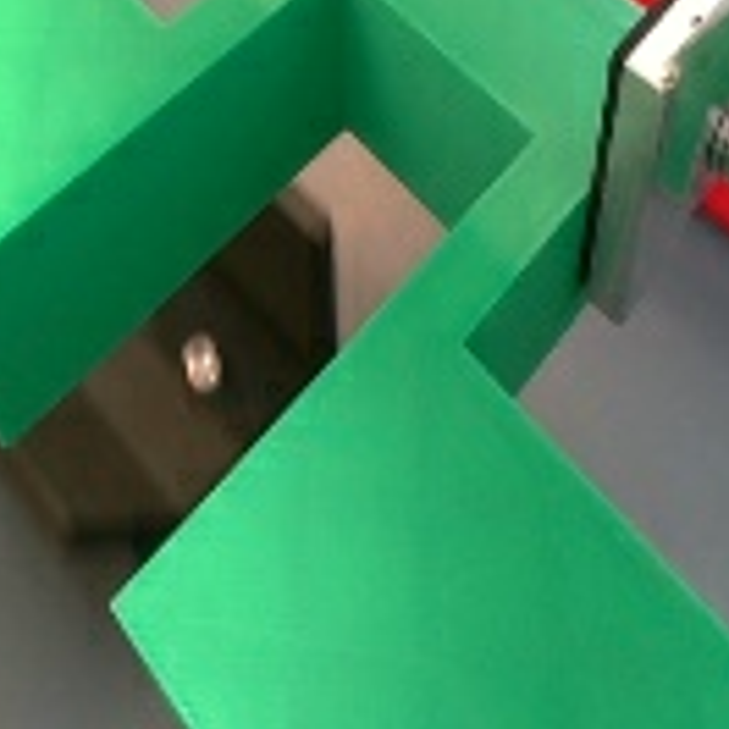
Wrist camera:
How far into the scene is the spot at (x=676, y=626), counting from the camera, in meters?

Estimated at 0.100 m.

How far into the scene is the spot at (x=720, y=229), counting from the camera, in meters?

Estimated at 0.284 m.

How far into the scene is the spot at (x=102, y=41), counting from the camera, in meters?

Estimated at 0.140 m.

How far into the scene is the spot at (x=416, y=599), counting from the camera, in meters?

Estimated at 0.102 m.

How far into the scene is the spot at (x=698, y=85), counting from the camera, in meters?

Estimated at 0.107 m.

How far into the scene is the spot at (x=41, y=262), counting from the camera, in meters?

Estimated at 0.131 m.

